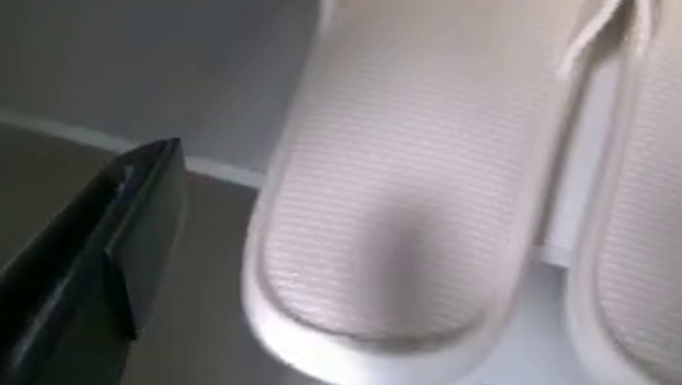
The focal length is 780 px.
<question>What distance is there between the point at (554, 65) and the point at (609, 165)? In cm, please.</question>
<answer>Straight line: 3.2 centimetres.</answer>
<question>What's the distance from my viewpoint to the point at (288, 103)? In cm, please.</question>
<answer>It's 22.1 centimetres away.</answer>
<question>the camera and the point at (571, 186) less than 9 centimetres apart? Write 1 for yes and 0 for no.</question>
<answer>0</answer>
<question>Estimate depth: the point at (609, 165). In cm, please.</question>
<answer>The depth is 18.7 centimetres.</answer>
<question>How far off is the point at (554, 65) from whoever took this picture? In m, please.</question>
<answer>Roughly 0.202 metres.</answer>
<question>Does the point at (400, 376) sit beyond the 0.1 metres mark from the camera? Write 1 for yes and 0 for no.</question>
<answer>1</answer>
